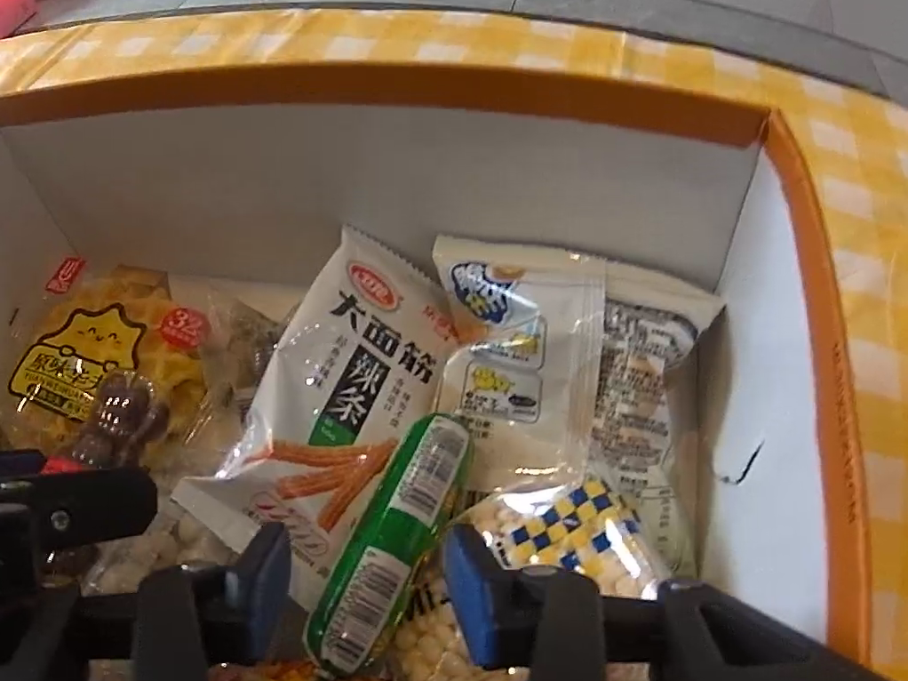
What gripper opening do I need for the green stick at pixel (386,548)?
20 millimeters
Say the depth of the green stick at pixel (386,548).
173 millimeters
